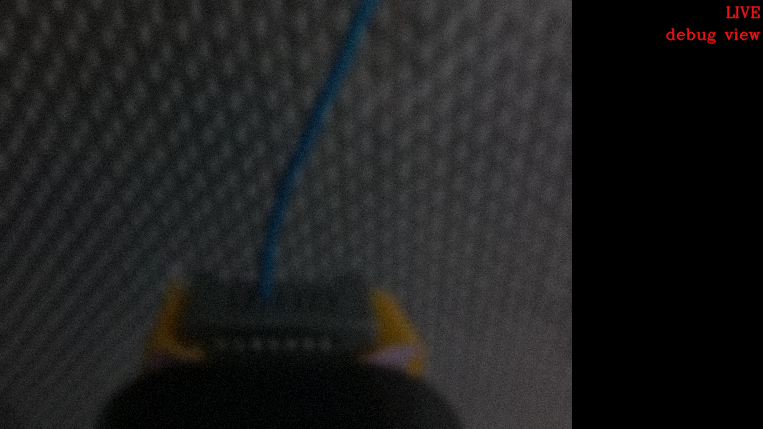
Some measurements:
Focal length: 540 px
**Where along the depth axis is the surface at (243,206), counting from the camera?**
33.5 centimetres

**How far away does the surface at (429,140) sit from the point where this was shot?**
29.8 centimetres

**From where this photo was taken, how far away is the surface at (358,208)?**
32.9 centimetres

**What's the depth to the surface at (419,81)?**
27.9 centimetres

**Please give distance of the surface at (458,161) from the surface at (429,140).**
2.2 centimetres

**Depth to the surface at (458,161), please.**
30.5 centimetres

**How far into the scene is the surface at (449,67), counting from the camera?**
27.4 centimetres

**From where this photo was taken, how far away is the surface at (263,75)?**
28.4 centimetres

